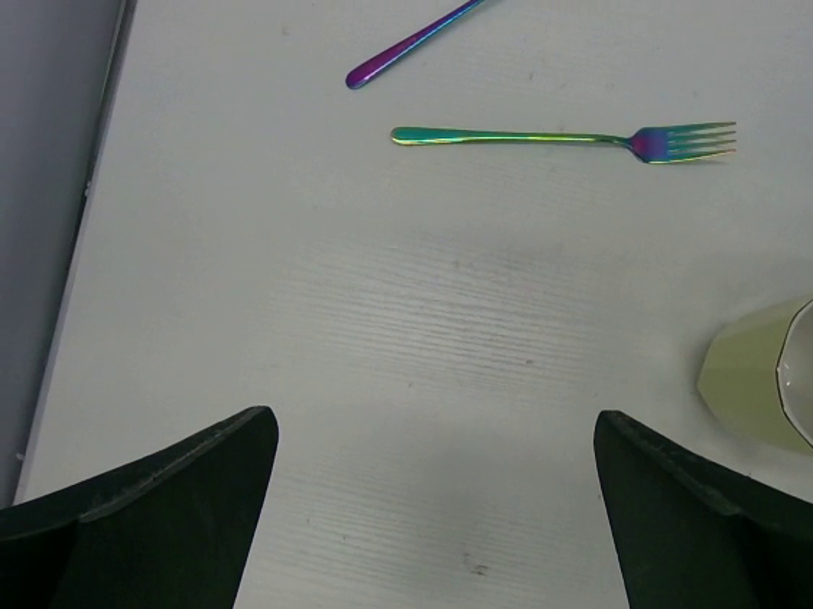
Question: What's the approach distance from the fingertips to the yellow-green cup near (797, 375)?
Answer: The yellow-green cup near (797, 375) is 4.5 inches ahead.

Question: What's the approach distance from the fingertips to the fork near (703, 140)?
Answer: The fork near (703, 140) is 9.9 inches ahead.

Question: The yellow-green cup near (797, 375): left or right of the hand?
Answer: Pretty sure it's right.

